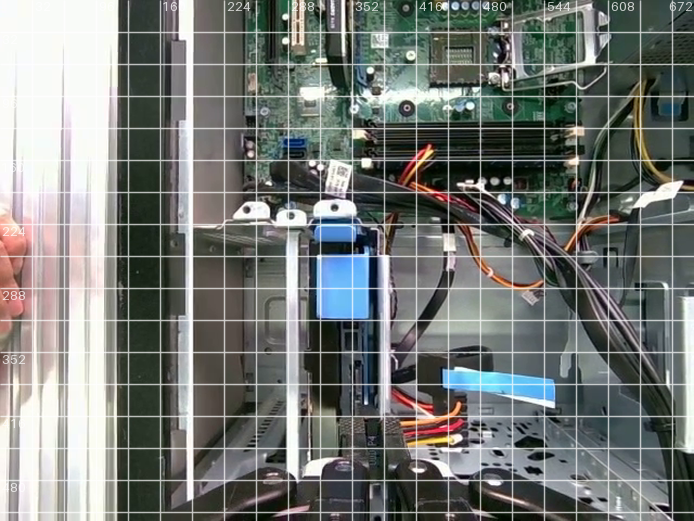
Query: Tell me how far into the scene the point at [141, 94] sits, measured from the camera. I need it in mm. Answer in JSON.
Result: {"estimate_mm": 163}
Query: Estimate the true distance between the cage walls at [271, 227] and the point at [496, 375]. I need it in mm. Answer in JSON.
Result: {"estimate_mm": 107}
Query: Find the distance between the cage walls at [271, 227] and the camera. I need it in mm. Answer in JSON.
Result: {"estimate_mm": 186}
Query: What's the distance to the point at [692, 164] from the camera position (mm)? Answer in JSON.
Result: {"estimate_mm": 313}
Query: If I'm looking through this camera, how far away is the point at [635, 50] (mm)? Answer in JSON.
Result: {"estimate_mm": 259}
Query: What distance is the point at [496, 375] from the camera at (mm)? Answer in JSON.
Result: {"estimate_mm": 130}
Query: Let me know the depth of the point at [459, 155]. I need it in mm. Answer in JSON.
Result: {"estimate_mm": 307}
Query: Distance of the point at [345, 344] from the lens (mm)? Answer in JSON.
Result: {"estimate_mm": 180}
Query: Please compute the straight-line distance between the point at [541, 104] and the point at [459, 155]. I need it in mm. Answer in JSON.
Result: {"estimate_mm": 73}
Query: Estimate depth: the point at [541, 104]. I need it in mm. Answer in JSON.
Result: {"estimate_mm": 310}
